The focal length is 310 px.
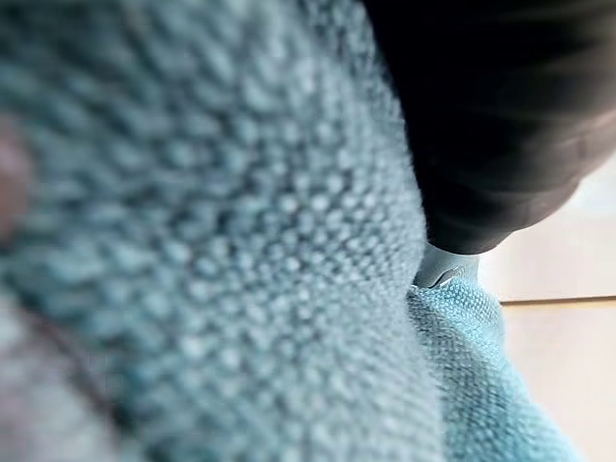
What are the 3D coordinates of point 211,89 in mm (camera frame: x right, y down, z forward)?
(-13, -19, 43)

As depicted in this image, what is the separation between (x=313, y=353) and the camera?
0.150 ft

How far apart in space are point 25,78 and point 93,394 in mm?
38

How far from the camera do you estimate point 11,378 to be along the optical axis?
3.4cm

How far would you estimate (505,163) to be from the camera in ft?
0.202

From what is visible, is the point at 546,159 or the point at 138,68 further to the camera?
the point at 546,159

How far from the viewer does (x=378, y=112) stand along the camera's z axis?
0.053 m

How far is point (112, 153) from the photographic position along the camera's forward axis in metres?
0.040

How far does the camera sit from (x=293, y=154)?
0.162 ft

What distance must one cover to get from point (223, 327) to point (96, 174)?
0.081ft

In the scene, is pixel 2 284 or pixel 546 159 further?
pixel 546 159

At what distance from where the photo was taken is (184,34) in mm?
40

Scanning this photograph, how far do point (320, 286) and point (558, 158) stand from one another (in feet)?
0.178

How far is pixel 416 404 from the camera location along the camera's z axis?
5.6cm

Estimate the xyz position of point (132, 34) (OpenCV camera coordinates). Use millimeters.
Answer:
(-21, -23, 39)

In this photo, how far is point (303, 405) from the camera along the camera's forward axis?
0.042m

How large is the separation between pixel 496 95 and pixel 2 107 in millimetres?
68

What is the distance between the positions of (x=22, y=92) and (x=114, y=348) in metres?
0.031

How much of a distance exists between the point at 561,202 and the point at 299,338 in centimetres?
7.3

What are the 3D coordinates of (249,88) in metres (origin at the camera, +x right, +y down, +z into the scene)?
(-0.008, -0.020, 0.044)
